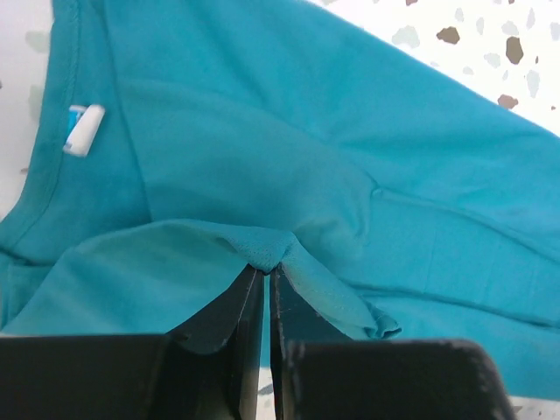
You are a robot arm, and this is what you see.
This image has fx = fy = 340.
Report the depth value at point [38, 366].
1.2 in

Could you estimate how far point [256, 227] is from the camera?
8.8 in

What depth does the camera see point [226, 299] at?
3.9 in

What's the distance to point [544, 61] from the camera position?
10.6 in

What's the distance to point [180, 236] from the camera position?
7.9 in

